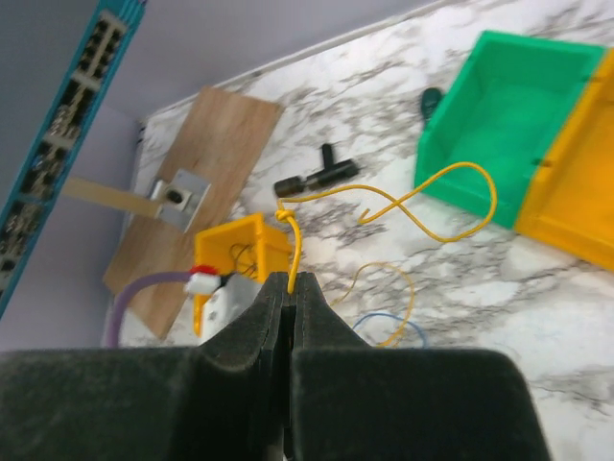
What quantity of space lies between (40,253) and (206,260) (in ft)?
1.193

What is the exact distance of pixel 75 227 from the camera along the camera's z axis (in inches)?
28.71

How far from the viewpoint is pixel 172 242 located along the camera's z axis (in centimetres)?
66.5

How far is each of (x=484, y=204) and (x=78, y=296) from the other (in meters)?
0.728

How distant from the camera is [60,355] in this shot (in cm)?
3.4

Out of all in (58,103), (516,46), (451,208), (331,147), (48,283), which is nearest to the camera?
(58,103)

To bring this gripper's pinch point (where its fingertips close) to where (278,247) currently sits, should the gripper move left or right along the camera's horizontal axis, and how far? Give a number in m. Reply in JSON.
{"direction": "left", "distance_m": 0.036}

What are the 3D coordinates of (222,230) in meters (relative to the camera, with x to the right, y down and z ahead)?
(-0.121, -0.002, 0.522)

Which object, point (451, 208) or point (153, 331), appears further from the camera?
point (153, 331)

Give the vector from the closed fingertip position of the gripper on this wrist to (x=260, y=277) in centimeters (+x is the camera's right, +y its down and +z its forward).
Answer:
(-5.4, 3.5, 31.6)

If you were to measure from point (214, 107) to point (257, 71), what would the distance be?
10.5 cm

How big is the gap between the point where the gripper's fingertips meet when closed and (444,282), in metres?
0.327

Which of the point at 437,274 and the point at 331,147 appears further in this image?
the point at 331,147

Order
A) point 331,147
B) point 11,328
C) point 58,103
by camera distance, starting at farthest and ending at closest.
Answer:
point 11,328 > point 331,147 > point 58,103

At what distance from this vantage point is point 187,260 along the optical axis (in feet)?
2.079

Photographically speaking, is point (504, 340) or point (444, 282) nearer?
point (504, 340)

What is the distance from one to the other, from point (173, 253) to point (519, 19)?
24.32 inches

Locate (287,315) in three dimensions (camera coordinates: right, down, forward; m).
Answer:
(-0.006, 0.022, 0.099)

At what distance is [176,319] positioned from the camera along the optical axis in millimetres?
626

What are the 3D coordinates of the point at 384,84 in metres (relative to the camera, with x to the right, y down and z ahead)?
(0.109, -0.215, 0.548)

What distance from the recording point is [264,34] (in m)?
0.632

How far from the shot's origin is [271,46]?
0.657m

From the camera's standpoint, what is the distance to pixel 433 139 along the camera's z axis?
1.347 feet

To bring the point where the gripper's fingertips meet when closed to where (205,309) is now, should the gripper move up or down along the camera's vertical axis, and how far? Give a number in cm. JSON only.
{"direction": "down", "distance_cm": 3.0}

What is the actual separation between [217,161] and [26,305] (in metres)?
0.414

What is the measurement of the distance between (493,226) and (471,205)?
4.3 centimetres

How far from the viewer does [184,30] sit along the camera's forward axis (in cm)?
62.9
